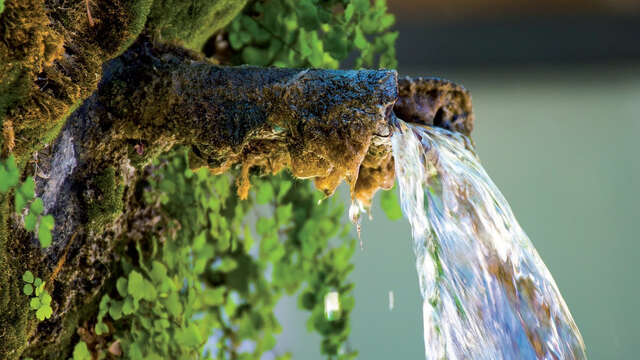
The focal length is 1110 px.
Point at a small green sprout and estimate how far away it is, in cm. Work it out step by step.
Location: (38, 296)
Edges: (26, 271), (47, 318)
Size in the image = √((47 - 26)² + (318 - 271)²) = 51 px
Physical size ≈ 5.0 cm
Depth = focal length × physical size / size in the image = 1110 × 5.0 / 51 = 108.8 cm
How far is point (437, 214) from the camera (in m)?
1.20
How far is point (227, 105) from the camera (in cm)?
115.1
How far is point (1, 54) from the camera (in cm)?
96.0
